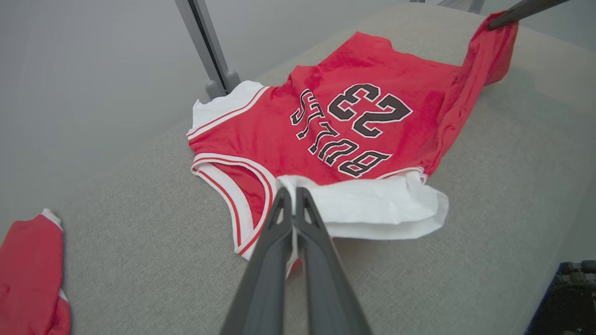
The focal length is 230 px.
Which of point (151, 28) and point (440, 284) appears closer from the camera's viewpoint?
point (440, 284)

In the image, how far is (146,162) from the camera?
1.082 ft

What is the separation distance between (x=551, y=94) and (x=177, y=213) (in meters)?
0.543

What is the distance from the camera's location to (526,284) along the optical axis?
194 millimetres

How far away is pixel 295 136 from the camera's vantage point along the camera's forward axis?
0.302 metres

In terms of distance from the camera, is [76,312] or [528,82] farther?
[528,82]

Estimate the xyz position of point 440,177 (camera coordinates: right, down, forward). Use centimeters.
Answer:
(15.9, 0.0, 25.4)

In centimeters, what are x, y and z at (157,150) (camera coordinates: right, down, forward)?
(-21.5, -4.3, 34.3)

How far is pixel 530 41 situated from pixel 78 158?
3.290 feet

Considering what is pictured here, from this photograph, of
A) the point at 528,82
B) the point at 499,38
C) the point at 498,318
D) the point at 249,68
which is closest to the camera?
the point at 498,318

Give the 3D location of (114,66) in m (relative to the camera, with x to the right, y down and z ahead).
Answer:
(-0.416, -0.252, 0.494)

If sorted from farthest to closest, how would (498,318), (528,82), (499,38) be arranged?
(528,82)
(499,38)
(498,318)

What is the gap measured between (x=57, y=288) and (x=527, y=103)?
2.065ft

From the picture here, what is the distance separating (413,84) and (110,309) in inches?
17.68

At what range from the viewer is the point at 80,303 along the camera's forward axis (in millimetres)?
223

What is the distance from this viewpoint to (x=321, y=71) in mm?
375

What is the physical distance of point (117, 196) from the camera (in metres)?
0.299

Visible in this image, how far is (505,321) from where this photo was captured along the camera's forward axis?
0.596 feet

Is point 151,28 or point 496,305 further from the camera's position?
point 151,28

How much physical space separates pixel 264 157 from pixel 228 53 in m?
0.518

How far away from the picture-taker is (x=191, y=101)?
25.82 inches

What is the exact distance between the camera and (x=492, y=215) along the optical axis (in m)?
0.231

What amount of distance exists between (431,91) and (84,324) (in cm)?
48.3
